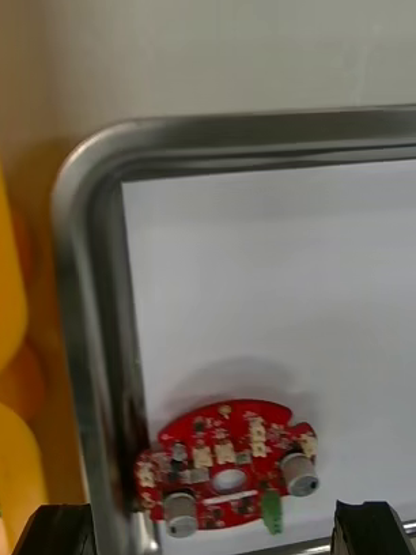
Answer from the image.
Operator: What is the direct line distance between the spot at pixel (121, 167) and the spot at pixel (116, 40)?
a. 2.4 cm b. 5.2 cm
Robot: b. 5.2 cm
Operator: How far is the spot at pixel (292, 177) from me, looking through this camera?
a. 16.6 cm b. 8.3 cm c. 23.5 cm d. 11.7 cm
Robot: c. 23.5 cm
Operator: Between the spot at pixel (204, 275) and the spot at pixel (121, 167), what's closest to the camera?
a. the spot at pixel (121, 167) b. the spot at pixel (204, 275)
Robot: a. the spot at pixel (121, 167)
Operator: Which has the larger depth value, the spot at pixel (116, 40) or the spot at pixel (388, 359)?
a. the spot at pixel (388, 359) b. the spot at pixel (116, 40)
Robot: a. the spot at pixel (388, 359)
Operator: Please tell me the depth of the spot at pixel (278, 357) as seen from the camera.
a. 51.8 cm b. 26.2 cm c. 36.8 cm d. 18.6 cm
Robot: b. 26.2 cm
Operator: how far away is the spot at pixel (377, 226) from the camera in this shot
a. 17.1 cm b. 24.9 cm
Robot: b. 24.9 cm
